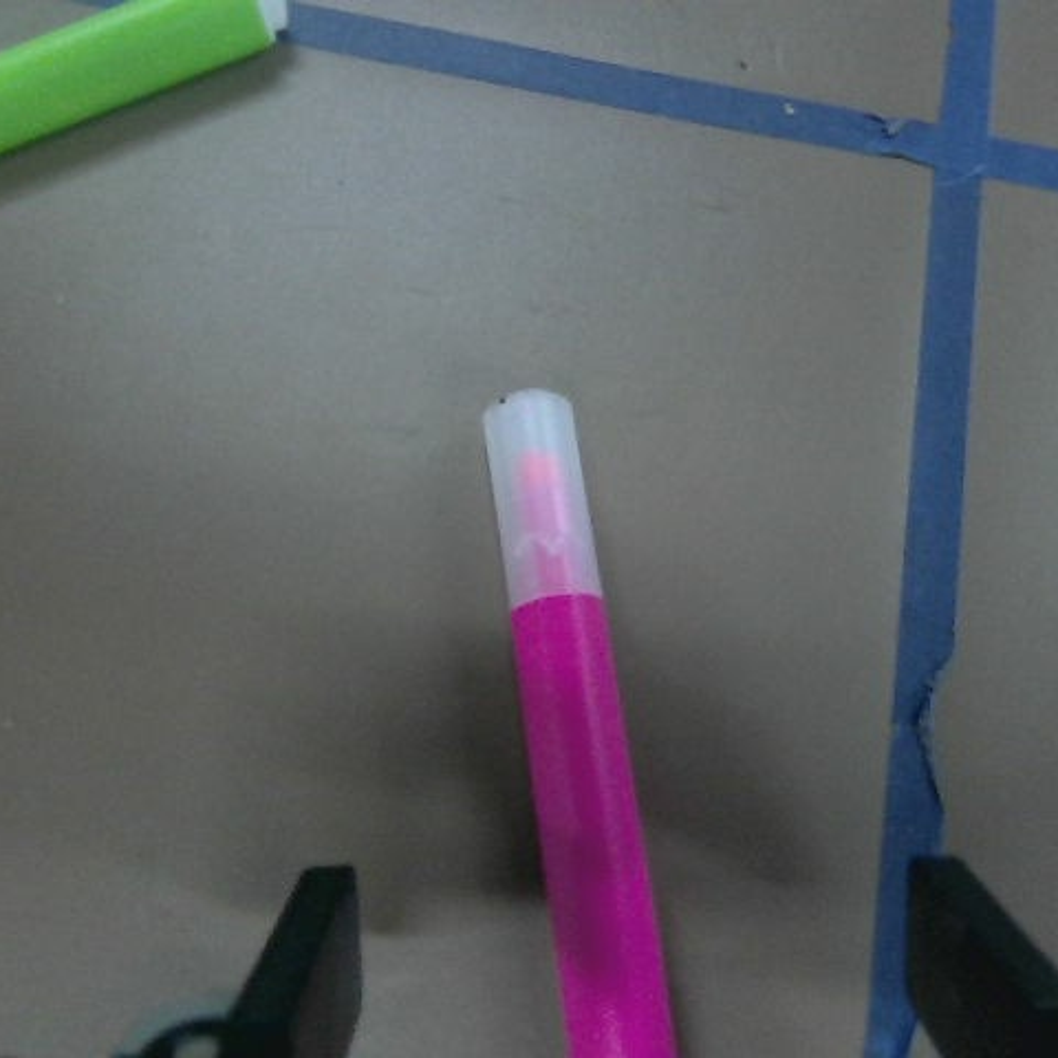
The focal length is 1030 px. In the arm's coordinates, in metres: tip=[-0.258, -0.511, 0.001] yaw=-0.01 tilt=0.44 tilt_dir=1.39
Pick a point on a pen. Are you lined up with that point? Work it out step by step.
Pen: pixel (574, 717)
Where the gripper would land: (626, 898)
Error right in the image ≈ -0.008 m
Error up in the image ≈ 0.027 m
Image right, in the arm's axes = (cos(yaw), sin(yaw)) = (cos(-0.01), sin(-0.01)) = (1.000, -0.010)
Image up, in the arm's axes = (-sin(yaw), cos(yaw)) = (0.010, 1.000)
Move = error right × image right + error up × image up = -0.008 × (1.000, -0.010) + 0.027 × (0.010, 1.000) = (-0.008, 0.027) m
Target = tip + move = (-0.258, -0.511) + (-0.008, 0.027) = (-0.266, -0.484) m
Distance to move = √((-0.008)² + 0.027²) = 0.028 m
Lined up (within 0.02 m)? 0.028 ≥ 0.02, so no
